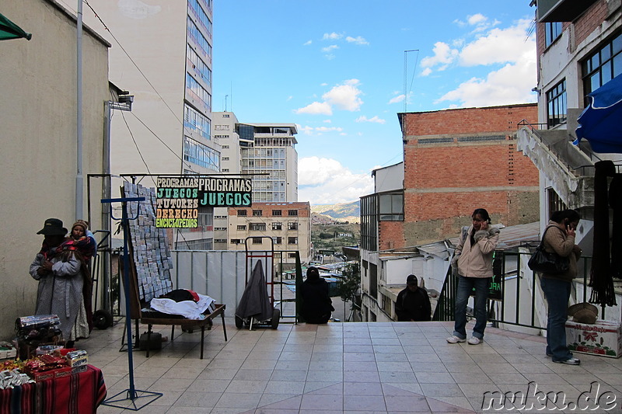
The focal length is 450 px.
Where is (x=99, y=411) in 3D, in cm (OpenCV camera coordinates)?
(-197, 190, 423)

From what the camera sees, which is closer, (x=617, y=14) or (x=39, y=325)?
(x=39, y=325)

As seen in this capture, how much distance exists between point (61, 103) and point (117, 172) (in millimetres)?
30868

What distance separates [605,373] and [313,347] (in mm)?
3464

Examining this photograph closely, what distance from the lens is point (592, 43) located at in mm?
11977

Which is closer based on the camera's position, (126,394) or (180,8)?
(126,394)

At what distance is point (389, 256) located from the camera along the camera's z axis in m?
27.4

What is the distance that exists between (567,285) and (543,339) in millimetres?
1587

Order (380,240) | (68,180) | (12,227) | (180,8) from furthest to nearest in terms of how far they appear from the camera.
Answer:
(180,8) > (380,240) > (68,180) > (12,227)

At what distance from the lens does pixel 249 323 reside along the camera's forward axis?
743cm

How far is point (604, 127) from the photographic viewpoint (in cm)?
429

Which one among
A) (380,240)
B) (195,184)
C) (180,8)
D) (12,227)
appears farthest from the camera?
(180,8)

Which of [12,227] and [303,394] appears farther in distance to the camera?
[12,227]

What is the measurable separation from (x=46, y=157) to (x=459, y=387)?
6.46 m

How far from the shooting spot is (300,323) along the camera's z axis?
25.8ft

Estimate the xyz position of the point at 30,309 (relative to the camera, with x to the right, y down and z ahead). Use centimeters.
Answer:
(-401, 147, 650)

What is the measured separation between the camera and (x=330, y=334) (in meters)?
7.05

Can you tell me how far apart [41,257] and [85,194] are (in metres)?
2.31

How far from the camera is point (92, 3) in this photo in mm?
35000

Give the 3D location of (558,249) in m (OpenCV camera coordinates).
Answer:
(2.81, 0.49, 5.16)

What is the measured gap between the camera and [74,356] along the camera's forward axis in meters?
3.79

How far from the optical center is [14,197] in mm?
6176

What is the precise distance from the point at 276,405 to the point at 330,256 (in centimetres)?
7097
